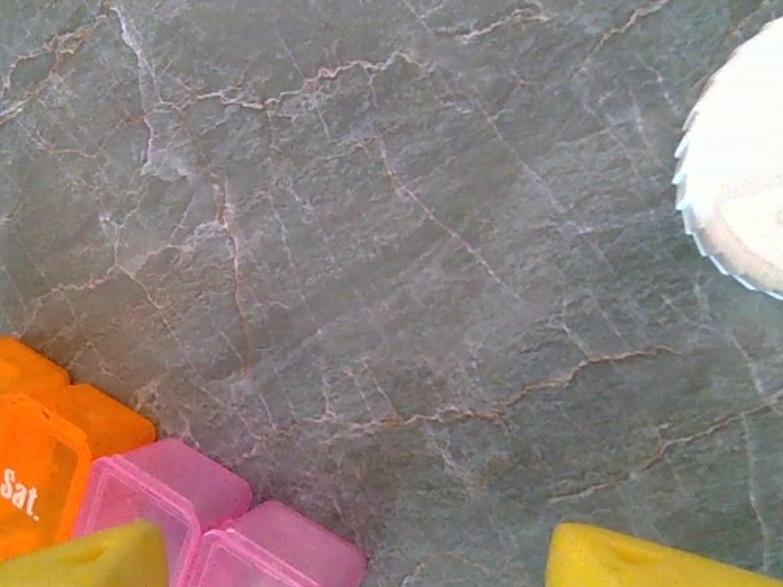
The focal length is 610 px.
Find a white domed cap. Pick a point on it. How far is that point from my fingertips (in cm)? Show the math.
Where the fingertips would meet: at (358, 553), depth ≈ 9.3 cm
White domed cap: at (761, 179), depth ≈ 8.2 cm
Forward = object depth - fingertip depth = 8.2 - 9.3 = -1.1 cm
Right of the fingertips ≈ 5.5 cm
Down from the fingertips ≈ -5.5 cm
Straight-line distance = sqrt(forward^2 + right^2 + down^2) = sqrt((-1.1)^2 + 5.5^2 + (-5.5)^2) = 7.9 cm
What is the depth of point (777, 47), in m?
0.08
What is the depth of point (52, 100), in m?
0.15
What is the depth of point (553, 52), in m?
0.10
